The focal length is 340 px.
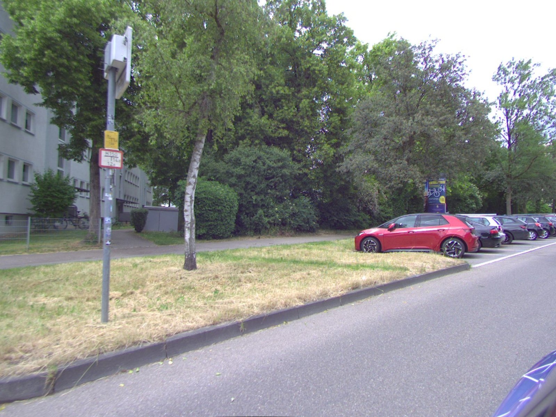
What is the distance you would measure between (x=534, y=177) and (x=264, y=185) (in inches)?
1275

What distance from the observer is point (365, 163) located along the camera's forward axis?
17787 mm

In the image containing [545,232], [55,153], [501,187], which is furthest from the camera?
[501,187]

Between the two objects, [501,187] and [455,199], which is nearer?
[455,199]

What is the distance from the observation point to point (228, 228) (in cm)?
1777

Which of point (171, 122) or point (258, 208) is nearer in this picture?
point (171, 122)

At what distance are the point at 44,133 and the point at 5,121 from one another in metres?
3.65

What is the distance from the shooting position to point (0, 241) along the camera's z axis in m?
13.7

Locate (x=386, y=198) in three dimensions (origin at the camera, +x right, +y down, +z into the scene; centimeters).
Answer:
(913, -83, 2975)

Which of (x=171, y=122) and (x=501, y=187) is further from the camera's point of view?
(x=501, y=187)

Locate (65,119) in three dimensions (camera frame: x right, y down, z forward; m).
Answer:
(-10.19, -4.15, 15.96)

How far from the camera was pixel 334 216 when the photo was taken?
79.1 feet

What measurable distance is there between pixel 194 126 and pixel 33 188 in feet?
48.8

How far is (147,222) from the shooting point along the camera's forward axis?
2054 cm

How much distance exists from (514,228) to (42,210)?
23705 mm

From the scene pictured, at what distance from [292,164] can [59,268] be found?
14.7m

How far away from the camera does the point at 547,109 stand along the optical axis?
96.9 ft

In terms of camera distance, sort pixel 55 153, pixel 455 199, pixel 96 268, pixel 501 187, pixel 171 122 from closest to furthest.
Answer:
pixel 171 122 < pixel 96 268 < pixel 55 153 < pixel 455 199 < pixel 501 187

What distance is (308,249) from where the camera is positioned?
12606mm

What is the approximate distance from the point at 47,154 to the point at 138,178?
25039 millimetres

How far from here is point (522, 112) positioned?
33.5m

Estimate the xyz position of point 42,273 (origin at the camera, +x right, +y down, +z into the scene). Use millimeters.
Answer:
(-5139, 1363, 7262)

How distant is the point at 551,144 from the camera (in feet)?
99.8
